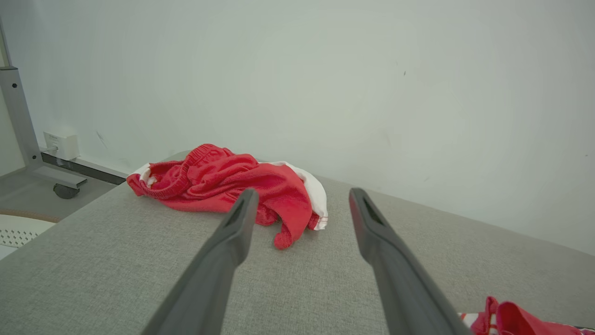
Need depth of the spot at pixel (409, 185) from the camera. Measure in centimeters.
65.4 cm.
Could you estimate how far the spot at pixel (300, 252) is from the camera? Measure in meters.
0.255 m.
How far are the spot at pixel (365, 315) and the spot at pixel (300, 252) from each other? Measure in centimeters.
8.8 cm.
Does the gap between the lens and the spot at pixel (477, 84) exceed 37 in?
No.
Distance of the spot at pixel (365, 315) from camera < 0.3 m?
Yes.
